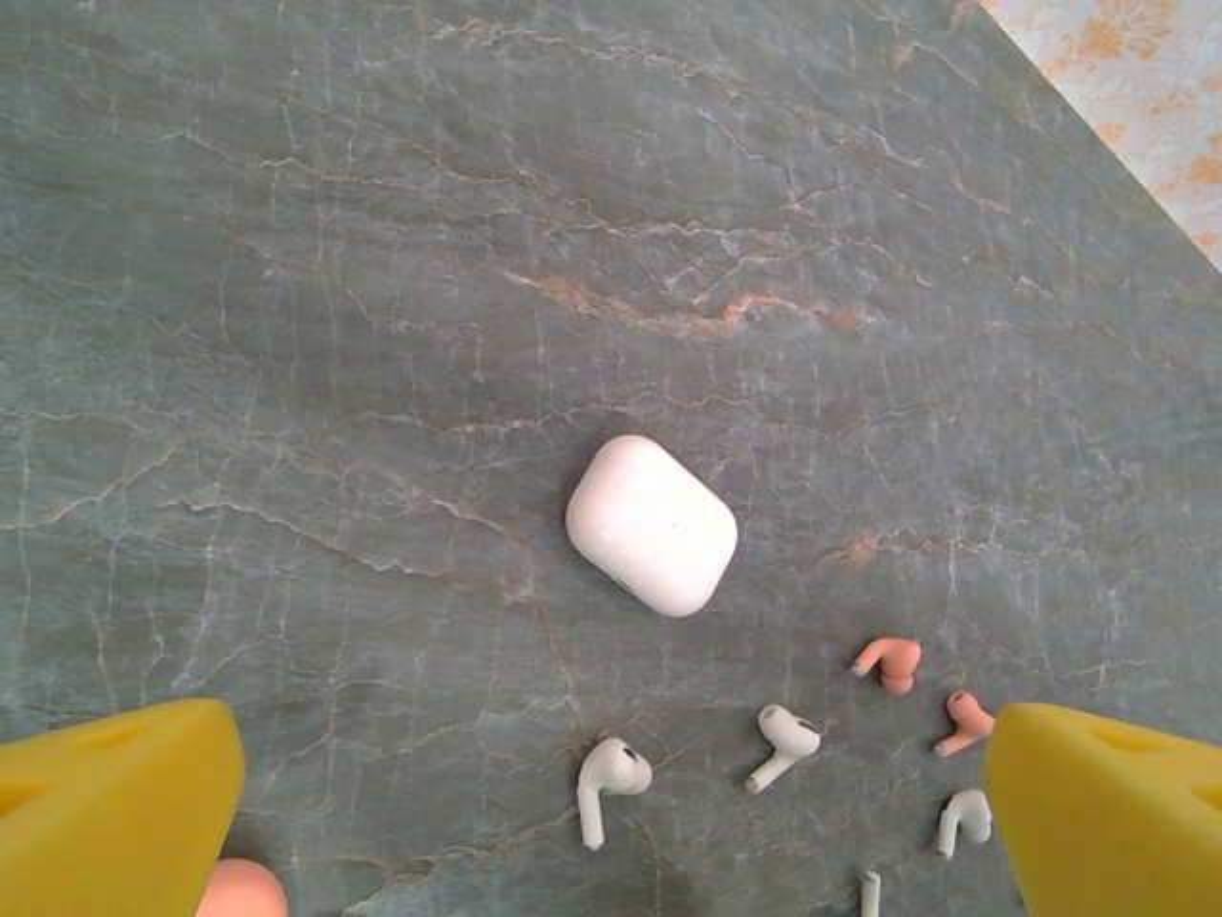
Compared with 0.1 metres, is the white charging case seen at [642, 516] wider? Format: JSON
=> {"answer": false}
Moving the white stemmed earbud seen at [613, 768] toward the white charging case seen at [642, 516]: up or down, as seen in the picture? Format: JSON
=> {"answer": "up"}
